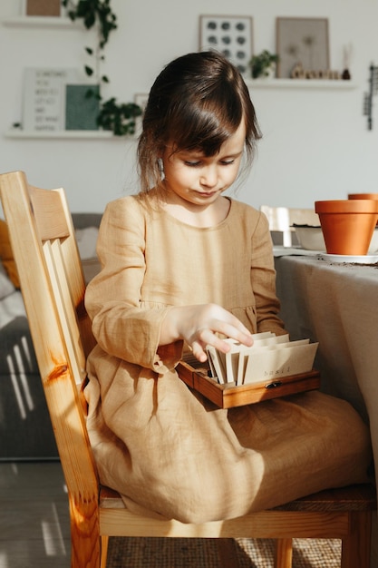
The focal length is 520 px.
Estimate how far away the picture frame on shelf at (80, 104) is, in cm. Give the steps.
Edges: (82, 84), (82, 130)
Real size ~ 27.2 cm
Apparent size = 130 - 84 = 46 px
Distance = focal length * real size / apparent size = 520 * 27.2 / 46 = 307.5 cm
